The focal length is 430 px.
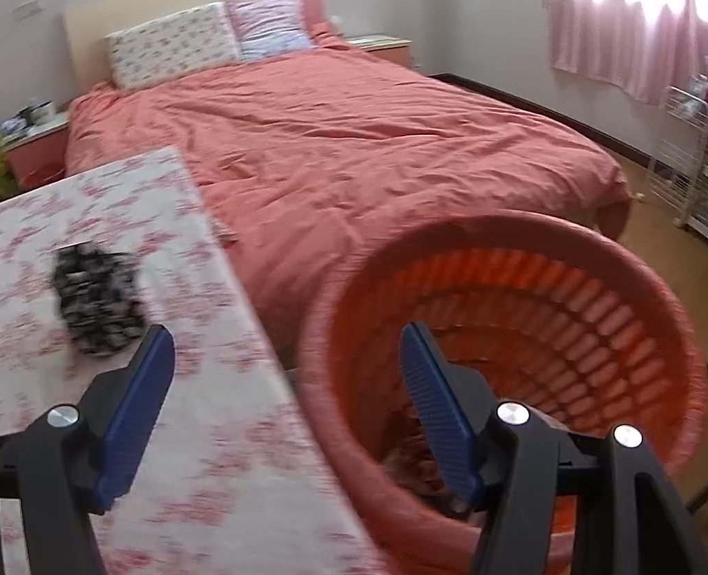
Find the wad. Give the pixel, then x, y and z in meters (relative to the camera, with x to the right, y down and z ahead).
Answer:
(98, 296), at (-0.139, 0.009, 0.204)

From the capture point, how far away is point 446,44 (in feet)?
9.435

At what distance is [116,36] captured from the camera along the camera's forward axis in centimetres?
162.6

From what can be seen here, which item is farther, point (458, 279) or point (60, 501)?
point (458, 279)

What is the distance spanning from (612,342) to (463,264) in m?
0.156

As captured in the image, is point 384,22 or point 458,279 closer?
point 458,279

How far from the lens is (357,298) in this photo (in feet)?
1.035

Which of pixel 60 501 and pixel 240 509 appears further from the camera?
pixel 240 509

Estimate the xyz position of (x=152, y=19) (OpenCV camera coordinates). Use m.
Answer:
(-1.035, -1.408, 1.737)

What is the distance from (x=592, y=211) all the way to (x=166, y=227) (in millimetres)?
1125

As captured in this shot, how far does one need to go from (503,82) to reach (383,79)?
59.45 inches

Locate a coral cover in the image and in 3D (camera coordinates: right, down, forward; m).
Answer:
(360, 144), at (0.023, -0.369, 1.067)

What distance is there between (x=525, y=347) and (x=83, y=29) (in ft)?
7.895

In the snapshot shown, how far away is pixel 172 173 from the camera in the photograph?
423 mm

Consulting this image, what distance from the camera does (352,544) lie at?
0.158m

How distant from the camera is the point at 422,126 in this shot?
1.138 meters

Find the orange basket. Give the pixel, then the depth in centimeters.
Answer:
(637, 303), 28.7 centimeters

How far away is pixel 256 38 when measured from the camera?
6.393 ft

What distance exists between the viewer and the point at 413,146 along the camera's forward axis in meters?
1.048

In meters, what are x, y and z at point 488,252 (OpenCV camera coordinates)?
(0.119, -0.028, 0.362)
